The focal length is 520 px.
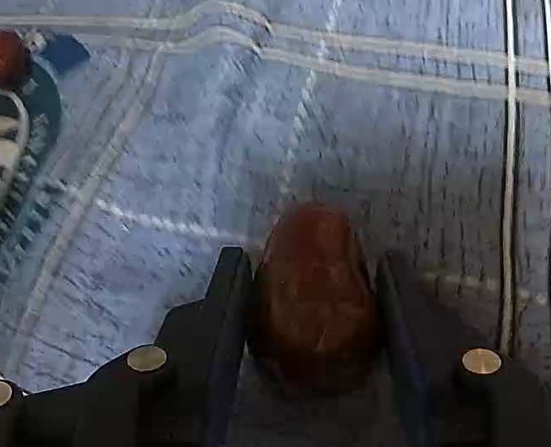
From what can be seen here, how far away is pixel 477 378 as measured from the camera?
0.073 m

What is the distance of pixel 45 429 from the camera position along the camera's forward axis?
7.1 cm

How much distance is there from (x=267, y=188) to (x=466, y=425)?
0.101 metres

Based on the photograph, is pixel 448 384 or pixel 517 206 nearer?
pixel 448 384

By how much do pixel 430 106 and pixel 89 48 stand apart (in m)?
0.142

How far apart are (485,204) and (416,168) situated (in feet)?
0.077

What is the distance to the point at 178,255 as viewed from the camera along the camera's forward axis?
0.500 feet

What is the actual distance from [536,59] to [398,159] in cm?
6.5

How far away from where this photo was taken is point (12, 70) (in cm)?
19.6

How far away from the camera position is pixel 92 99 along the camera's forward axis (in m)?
0.187

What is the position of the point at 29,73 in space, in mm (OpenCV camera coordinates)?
(-111, -62, 203)

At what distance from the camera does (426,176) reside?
0.485 ft

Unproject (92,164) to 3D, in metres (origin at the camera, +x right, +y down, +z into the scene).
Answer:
(-0.065, -0.019, 0.174)

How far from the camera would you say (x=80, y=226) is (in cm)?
16.4

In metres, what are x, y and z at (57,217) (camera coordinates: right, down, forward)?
(-0.076, 0.000, 0.168)

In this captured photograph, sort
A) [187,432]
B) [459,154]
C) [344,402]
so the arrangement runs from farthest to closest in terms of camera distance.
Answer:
1. [459,154]
2. [344,402]
3. [187,432]

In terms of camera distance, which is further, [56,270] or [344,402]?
[56,270]

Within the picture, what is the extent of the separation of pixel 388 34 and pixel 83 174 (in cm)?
12.1

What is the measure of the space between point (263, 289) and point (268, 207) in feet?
0.153

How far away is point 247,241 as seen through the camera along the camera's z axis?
0.493 ft

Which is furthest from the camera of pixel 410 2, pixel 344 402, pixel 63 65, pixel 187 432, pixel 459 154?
pixel 63 65

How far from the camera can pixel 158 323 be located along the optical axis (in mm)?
145

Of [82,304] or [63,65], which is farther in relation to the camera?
[63,65]
